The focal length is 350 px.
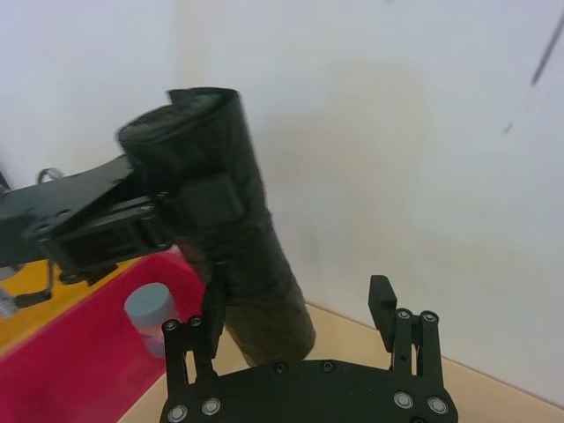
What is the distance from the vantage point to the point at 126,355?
1.382 ft

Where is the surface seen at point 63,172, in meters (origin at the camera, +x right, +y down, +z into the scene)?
(-0.394, -0.070, 0.613)

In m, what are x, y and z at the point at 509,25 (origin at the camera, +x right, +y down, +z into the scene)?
(0.108, -0.089, 0.164)

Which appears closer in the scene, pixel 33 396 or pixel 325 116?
pixel 325 116

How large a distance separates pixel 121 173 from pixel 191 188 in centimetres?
5.3

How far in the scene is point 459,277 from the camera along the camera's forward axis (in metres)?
0.247

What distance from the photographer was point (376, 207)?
0.260 m

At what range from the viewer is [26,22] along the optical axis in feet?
1.447

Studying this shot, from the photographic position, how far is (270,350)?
0.200m

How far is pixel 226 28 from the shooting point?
10.32 inches

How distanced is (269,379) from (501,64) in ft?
0.601

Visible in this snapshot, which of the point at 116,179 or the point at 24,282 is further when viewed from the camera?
the point at 24,282

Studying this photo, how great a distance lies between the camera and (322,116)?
249 mm

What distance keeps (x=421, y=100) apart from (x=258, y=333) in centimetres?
16.5

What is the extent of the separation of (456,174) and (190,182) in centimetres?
16.5

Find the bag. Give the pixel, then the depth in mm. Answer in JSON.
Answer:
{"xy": [234, 228], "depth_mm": 146}

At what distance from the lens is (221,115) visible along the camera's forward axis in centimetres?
12.5

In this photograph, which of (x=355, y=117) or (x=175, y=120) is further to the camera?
(x=355, y=117)
